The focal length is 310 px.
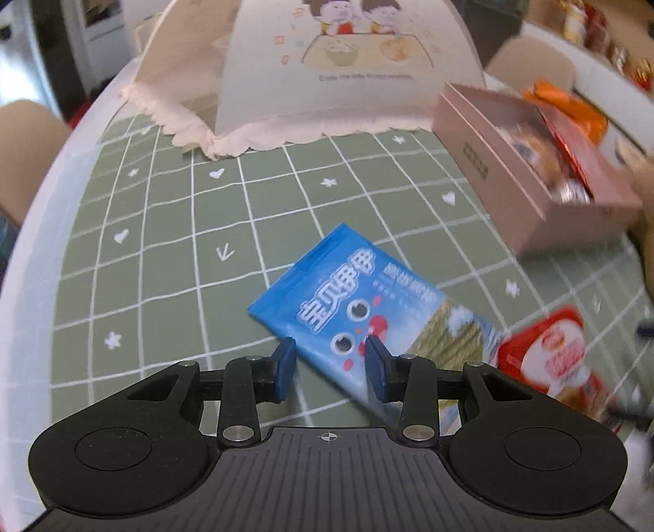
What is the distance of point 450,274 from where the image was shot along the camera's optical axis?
0.704ft

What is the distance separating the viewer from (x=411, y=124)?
33.0 cm

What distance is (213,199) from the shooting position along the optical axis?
0.252m

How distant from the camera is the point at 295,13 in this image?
25.6 cm

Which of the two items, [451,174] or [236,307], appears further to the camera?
[451,174]

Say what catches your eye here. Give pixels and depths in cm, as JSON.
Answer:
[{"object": "blue seaweed packet", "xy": [368, 319], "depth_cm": 17.7}, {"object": "pink box", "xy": [531, 192], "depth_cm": 19.4}]

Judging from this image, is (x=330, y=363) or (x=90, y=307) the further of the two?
(x=90, y=307)

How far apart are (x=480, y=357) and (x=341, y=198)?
16.7 cm

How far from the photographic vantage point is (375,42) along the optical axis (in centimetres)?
29.0

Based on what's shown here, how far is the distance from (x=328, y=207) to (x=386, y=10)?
0.285m

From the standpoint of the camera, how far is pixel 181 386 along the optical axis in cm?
7.9

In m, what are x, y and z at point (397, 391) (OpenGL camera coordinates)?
(0.024, -0.042, -0.098)

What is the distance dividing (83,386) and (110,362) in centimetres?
3.2

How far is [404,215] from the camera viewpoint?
0.246 metres

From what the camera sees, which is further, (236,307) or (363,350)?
(236,307)

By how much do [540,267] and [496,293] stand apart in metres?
0.065

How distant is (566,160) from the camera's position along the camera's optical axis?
26.4 cm

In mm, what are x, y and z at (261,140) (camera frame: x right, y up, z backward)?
(-70, 138, -299)
